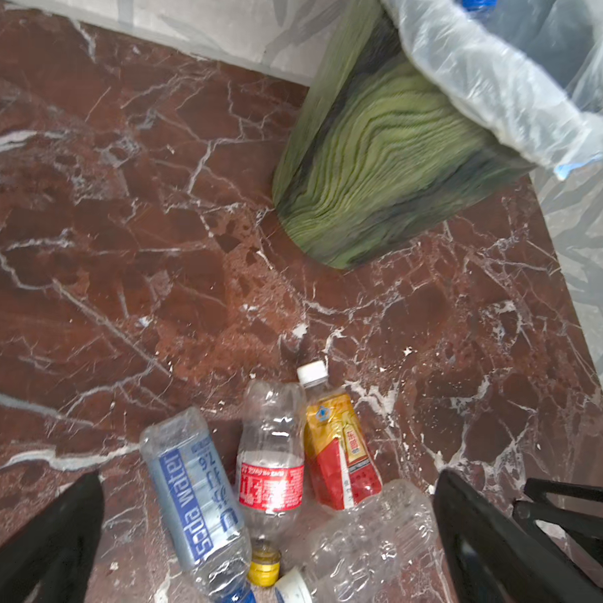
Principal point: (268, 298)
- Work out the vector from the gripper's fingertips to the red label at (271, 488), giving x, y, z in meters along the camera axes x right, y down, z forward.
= (0.004, 0.097, 0.189)
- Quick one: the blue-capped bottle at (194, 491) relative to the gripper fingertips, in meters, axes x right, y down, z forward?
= (-0.056, 0.088, 0.169)
